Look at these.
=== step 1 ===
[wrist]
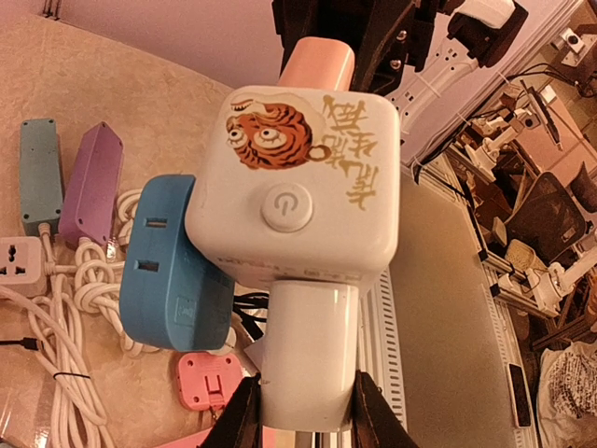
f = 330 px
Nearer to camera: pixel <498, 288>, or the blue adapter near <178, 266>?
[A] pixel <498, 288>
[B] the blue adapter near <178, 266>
B
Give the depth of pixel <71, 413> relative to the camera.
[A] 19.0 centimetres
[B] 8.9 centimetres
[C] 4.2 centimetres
A
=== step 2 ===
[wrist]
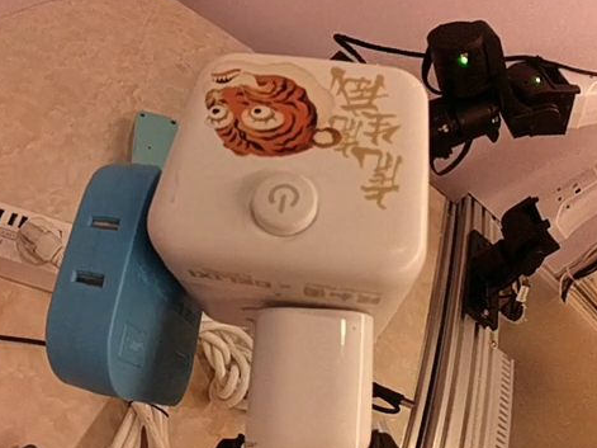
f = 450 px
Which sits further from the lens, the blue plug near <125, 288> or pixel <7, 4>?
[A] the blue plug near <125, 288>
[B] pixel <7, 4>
B
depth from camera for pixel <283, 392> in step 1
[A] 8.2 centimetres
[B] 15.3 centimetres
A
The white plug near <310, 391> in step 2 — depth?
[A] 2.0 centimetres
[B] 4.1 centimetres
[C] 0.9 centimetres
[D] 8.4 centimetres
D
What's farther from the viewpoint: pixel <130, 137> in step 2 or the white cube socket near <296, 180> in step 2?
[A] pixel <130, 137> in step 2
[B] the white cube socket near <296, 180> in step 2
A
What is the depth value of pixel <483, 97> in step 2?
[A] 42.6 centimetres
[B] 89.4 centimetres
A
